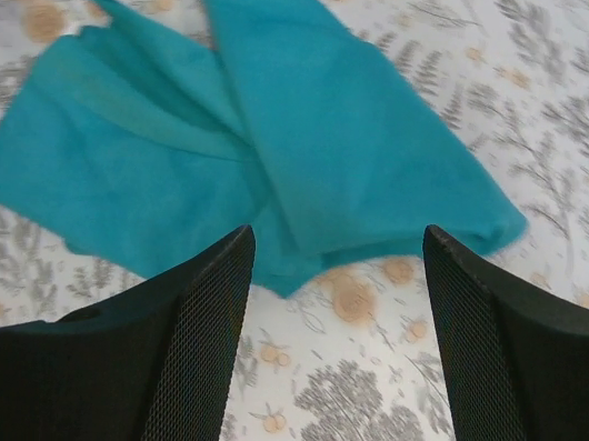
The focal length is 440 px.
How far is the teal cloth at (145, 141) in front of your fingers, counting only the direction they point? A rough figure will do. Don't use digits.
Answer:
Eleven centimetres.
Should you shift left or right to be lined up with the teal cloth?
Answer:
Left.
